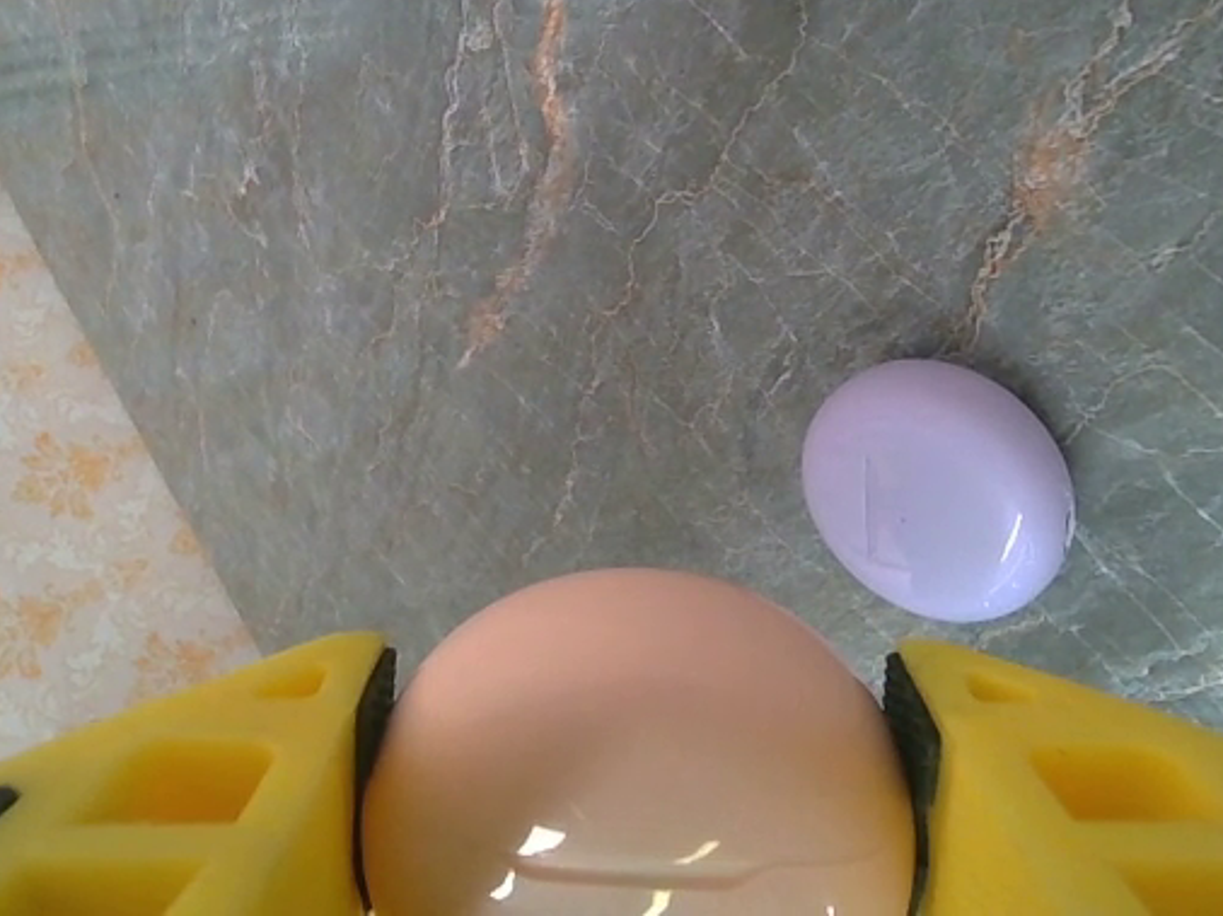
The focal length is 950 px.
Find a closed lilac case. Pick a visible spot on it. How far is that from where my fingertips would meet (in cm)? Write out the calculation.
Where the fingertips would meet: at (654, 683), depth ≈ 9.3 cm
Closed lilac case: at (936, 489), depth ≈ 16.0 cm
Forward = object depth - fingertip depth = 16.0 - 9.3 = 6.7 cm
Right of the fingertips ≈ 4.8 cm
Down from the fingertips ≈ -0.8 cm
Total distance = √(forward² + right² + down²) = √(6.7² + 4.8² + (-0.8)²) = 8.3 cm
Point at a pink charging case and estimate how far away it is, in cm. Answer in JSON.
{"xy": [629, 774], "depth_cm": 7.2}
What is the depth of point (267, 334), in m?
0.373
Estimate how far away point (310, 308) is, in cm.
33.8
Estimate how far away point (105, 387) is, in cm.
61.9
